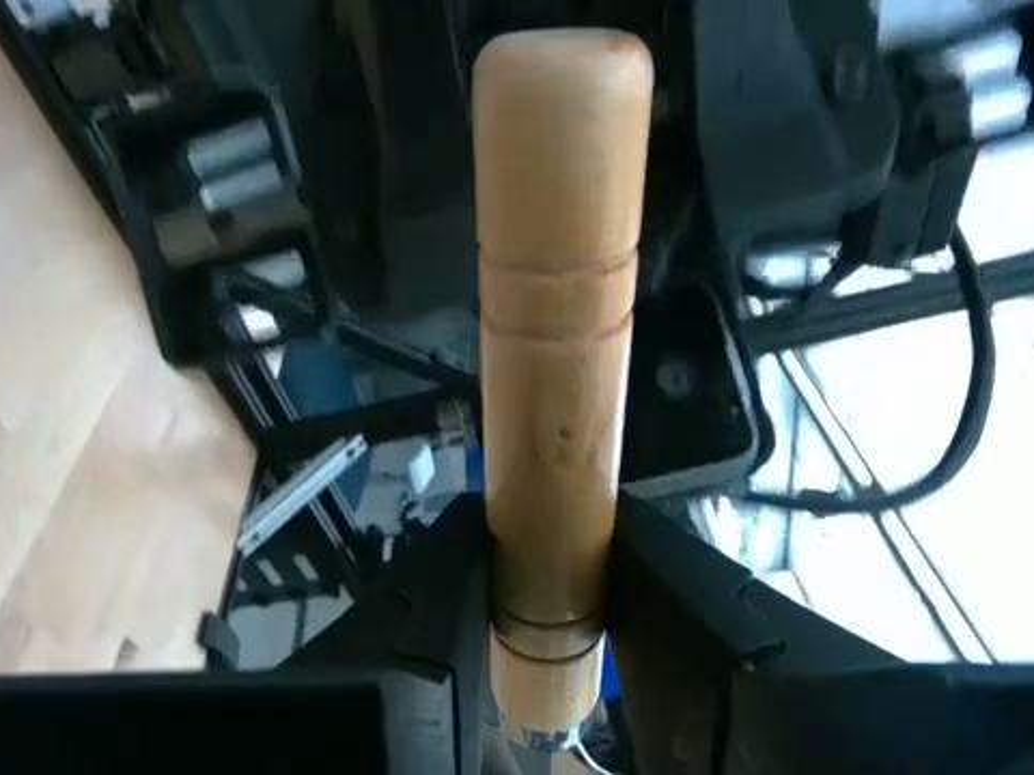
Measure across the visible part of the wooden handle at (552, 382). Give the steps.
True size ≈ 1.7 cm
Opposite edges: (483, 382), (625, 382)
Size in the image = 625 − 483 = 142 px
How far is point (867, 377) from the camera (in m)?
3.418
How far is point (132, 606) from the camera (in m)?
0.451
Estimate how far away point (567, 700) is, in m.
0.101
